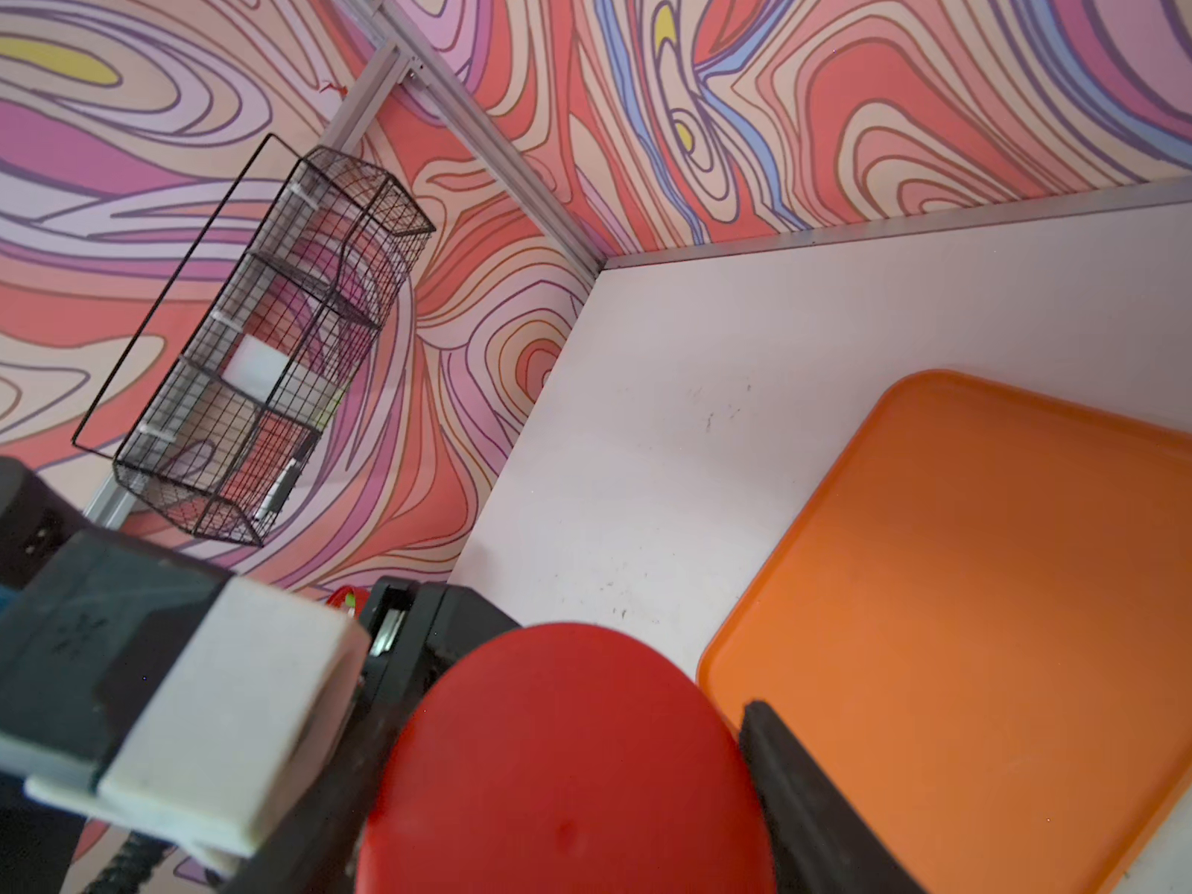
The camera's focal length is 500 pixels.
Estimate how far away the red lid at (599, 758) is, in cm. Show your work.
Real size ~ 5.7 cm
Endpoints: (389, 758), (742, 758)
Size in the image = 742 - 389 = 353 px
Depth = focal length * real size / size in the image = 500 * 5.7 / 353 = 8.1 cm
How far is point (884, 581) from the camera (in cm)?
36.0
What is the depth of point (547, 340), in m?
0.838
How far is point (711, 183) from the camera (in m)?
0.598
